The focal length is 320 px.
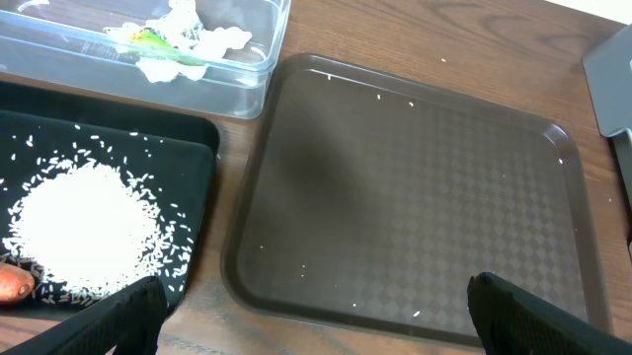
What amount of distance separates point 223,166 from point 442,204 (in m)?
0.25

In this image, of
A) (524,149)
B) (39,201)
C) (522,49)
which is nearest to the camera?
(39,201)

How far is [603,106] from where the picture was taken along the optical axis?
1.518 ft

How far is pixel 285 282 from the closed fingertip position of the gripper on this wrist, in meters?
0.22

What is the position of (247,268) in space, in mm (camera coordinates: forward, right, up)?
(303, -67, -86)

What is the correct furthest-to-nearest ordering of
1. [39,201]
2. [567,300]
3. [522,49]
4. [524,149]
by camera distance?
[522,49] > [524,149] > [567,300] > [39,201]

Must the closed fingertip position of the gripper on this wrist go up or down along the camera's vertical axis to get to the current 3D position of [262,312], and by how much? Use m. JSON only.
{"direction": "down", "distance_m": 0.087}

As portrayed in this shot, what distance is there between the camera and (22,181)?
0.29 meters

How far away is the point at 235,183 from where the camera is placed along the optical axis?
1.093 feet

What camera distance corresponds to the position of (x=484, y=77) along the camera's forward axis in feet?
1.50

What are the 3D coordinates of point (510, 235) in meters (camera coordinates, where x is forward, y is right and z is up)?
(0.369, 0.221, -0.066)

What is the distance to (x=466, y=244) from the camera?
354 mm

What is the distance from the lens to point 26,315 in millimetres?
250

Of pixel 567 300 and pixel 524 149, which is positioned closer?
pixel 567 300

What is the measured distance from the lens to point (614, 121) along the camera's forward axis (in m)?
0.44

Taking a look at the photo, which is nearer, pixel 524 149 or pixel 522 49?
pixel 524 149

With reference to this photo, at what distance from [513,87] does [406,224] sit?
0.933ft

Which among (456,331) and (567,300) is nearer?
(456,331)

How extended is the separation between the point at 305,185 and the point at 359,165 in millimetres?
68

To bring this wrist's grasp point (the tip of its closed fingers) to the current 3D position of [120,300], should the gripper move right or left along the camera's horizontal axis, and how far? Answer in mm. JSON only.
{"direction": "left", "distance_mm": 46}

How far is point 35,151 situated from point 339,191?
0.30 m

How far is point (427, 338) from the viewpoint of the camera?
1.009 ft

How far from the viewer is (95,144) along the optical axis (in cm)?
31.7

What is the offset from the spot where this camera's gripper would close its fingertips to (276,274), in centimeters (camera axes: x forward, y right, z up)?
(21.0, -4.0, -5.8)

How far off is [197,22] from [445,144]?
32.4 cm

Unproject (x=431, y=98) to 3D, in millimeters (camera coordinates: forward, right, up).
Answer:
(423, 148, 106)

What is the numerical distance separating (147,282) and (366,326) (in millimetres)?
260
